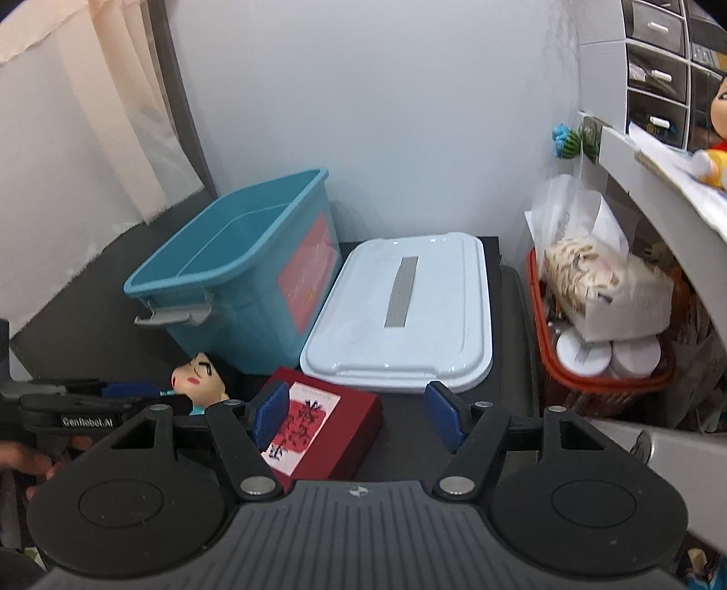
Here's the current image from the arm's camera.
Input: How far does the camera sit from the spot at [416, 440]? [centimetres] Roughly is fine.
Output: about 27 cm
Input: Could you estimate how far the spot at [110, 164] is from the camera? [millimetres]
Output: about 330 mm
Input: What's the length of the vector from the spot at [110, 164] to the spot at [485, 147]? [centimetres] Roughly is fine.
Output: about 51 cm
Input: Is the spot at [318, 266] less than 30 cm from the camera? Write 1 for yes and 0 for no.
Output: 0
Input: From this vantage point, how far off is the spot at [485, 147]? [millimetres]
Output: about 402 mm
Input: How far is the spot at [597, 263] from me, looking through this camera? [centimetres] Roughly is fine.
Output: about 22 cm
